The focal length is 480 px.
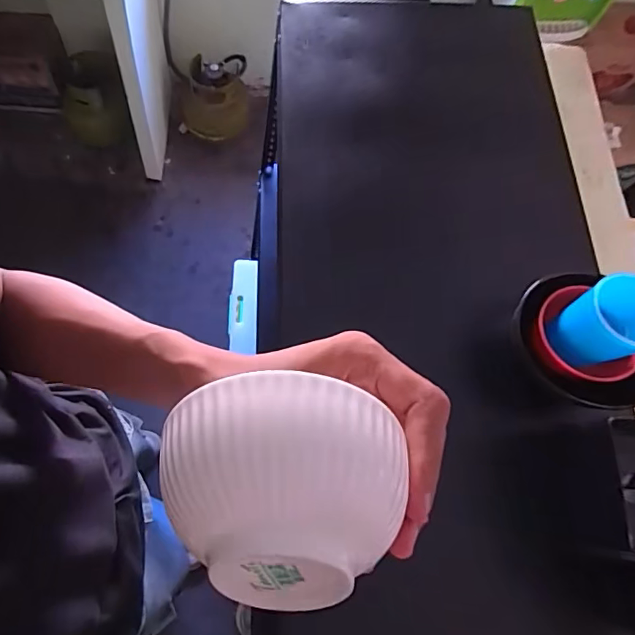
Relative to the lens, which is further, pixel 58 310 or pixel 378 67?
pixel 378 67

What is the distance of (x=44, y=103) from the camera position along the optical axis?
1.720m

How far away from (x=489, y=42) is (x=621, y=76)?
139.2 cm

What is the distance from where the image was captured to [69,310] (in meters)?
0.336

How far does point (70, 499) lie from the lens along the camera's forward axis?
36.4 cm

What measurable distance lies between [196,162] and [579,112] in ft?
4.500

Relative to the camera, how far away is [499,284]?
864mm

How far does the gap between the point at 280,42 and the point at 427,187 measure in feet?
1.058

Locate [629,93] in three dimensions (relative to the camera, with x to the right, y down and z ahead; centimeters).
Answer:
(103.8, -77.6, 187.2)

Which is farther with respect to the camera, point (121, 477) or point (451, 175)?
point (451, 175)

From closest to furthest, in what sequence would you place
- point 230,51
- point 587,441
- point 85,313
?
point 85,313 → point 587,441 → point 230,51

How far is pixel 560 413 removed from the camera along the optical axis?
22.93 inches

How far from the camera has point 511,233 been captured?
81.4 cm

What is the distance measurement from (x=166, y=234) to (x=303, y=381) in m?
1.663

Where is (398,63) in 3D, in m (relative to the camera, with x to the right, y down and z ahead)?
(0.109, -0.374, 0.733)

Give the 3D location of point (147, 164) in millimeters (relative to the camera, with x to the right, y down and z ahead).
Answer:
(-627, -559, 1643)

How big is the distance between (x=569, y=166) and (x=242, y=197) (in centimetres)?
121.1

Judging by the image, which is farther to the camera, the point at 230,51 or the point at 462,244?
the point at 230,51

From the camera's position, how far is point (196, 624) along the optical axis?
4.223ft

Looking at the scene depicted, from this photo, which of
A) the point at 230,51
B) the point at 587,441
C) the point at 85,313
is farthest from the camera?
the point at 230,51

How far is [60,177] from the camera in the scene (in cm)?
169.0

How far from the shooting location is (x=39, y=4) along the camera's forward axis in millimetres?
1546

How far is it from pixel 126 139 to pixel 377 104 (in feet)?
4.339
